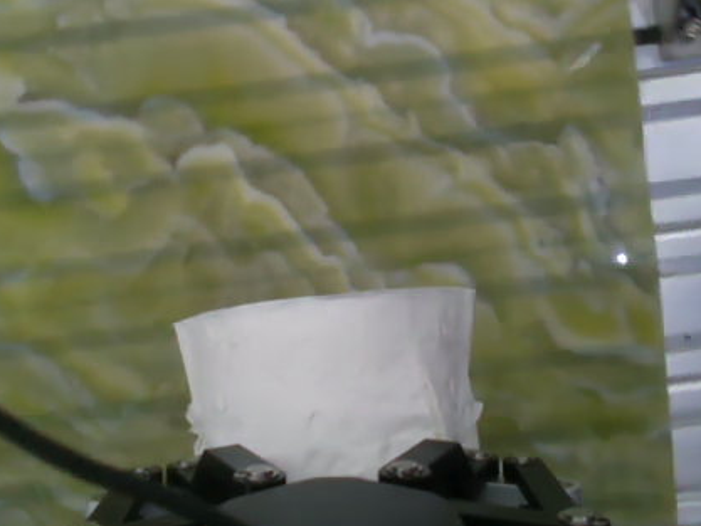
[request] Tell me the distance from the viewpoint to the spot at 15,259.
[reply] 39.9 centimetres.
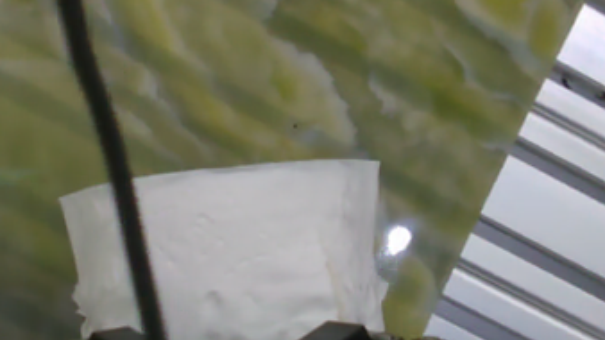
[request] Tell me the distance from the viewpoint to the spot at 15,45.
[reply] 32.8 centimetres.
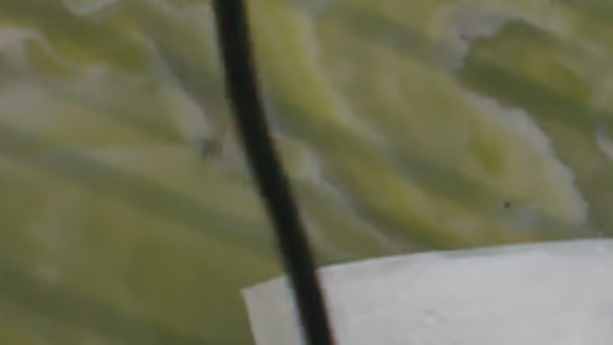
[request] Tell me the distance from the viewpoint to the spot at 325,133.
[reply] 35.1 centimetres.
